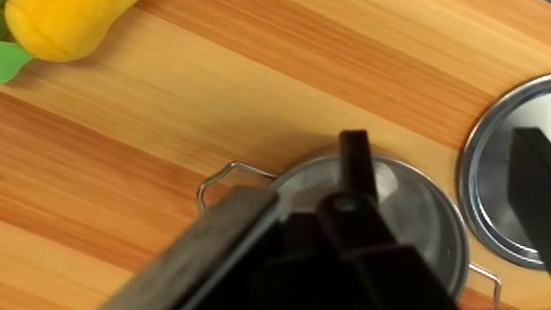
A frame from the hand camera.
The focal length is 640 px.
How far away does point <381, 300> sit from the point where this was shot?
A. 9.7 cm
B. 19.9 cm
A

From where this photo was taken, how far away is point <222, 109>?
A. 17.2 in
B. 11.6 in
B

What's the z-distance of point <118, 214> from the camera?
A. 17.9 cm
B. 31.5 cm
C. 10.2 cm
B

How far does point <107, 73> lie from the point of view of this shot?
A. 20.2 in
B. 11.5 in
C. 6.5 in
B

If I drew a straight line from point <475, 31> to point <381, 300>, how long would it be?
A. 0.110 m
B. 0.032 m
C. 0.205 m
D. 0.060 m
C

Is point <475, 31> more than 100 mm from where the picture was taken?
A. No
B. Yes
B

